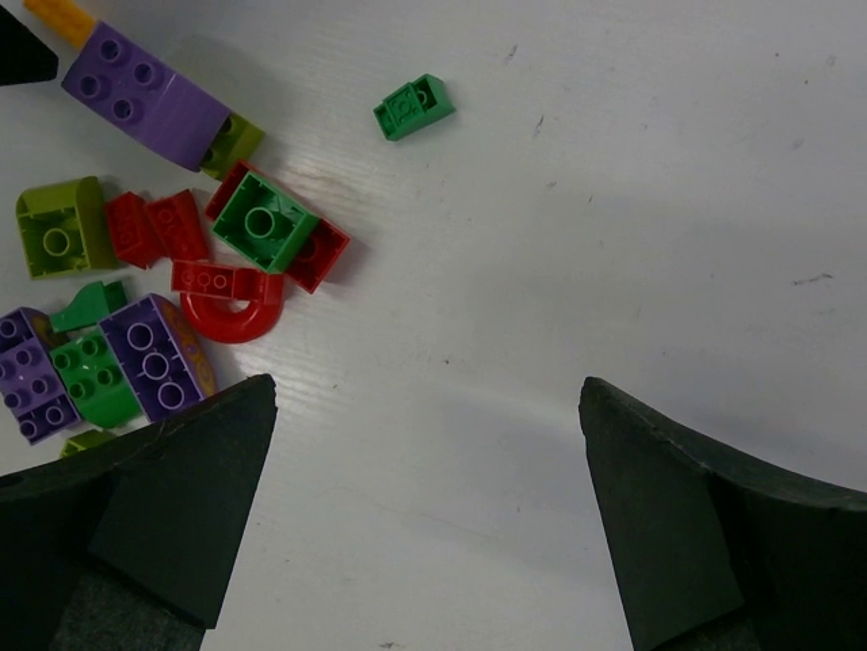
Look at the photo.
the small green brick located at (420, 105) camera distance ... 9 inches
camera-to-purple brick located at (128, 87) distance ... 8 inches
